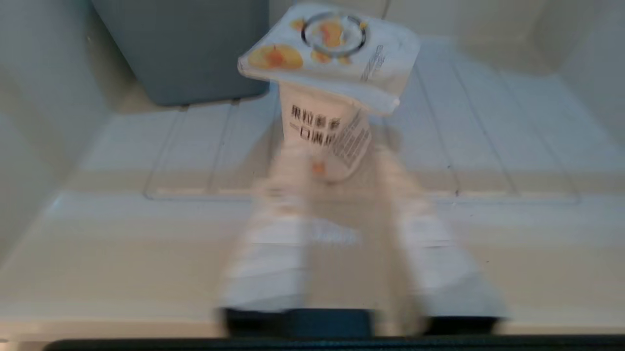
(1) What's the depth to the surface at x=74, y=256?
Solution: ~13.8 centimeters
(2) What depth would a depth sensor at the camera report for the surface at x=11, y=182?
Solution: ~14.3 centimeters
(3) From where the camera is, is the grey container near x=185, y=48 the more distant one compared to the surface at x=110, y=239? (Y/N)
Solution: Y
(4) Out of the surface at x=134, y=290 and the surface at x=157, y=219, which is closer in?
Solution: the surface at x=134, y=290
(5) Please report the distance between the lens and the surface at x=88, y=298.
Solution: ~12.6 centimeters
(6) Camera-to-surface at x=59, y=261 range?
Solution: ~13.7 centimeters
